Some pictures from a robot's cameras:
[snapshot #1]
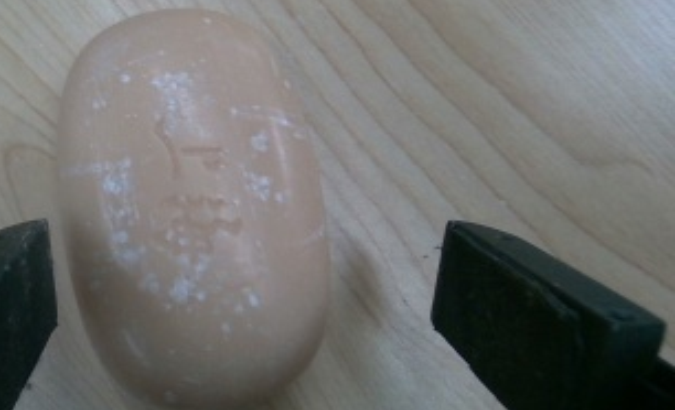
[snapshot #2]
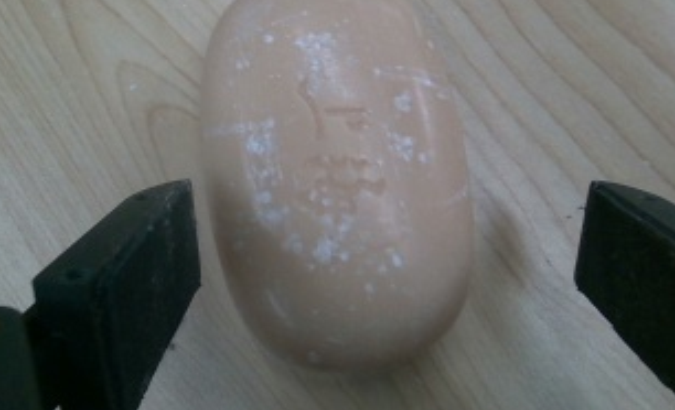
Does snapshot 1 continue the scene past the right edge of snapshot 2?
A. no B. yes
B
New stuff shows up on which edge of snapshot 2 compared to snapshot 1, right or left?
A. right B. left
B
